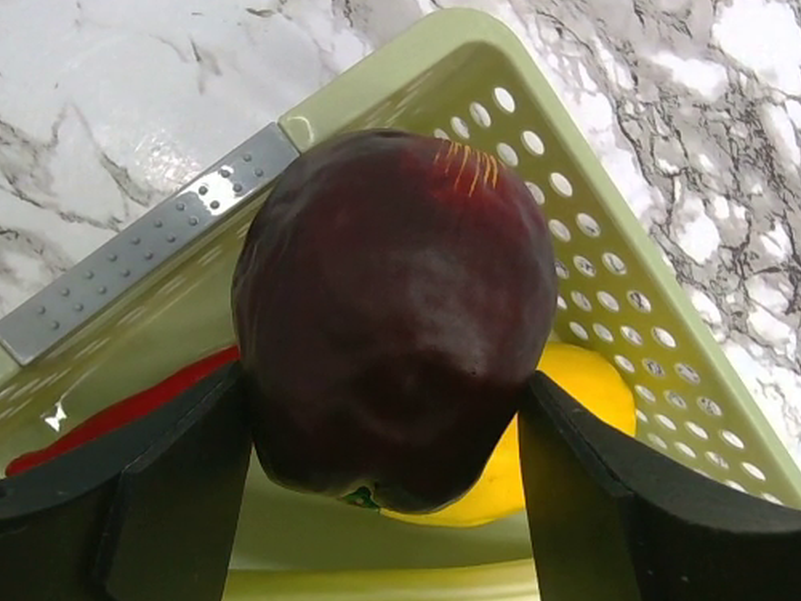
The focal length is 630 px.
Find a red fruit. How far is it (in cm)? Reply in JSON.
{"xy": [394, 282], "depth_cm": 11.2}
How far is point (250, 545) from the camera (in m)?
0.233
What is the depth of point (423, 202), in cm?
11.5
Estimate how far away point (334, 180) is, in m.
0.118
